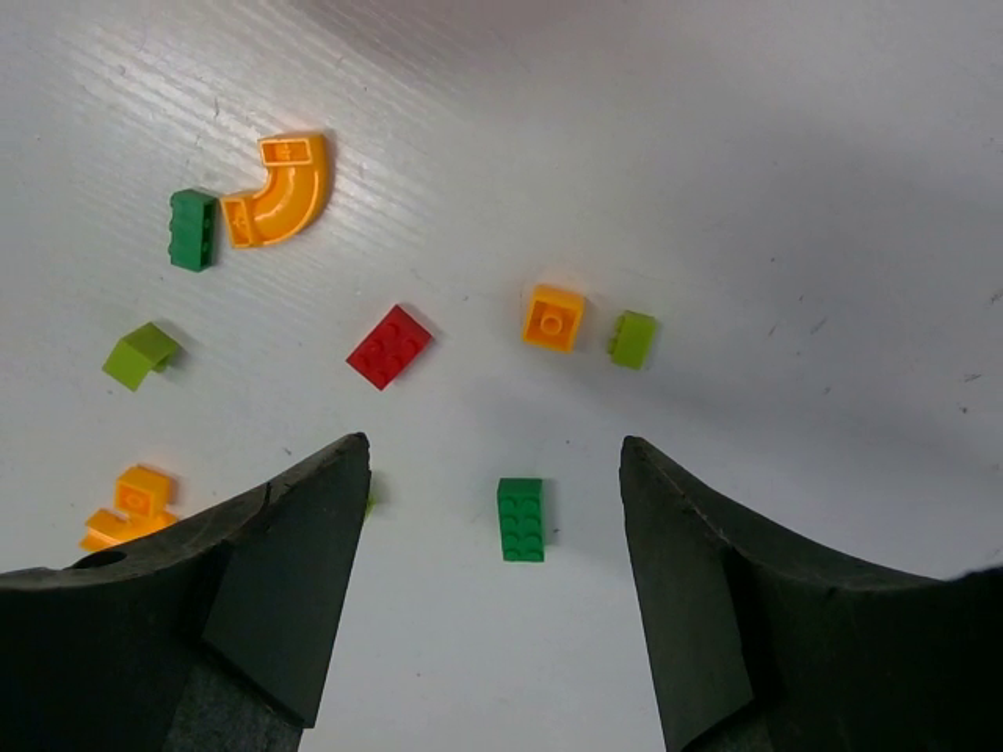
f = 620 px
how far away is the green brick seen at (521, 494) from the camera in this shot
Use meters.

0.22 meters

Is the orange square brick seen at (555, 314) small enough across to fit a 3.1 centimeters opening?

yes

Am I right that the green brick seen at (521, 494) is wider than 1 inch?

no

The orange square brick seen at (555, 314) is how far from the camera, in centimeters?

19 centimeters

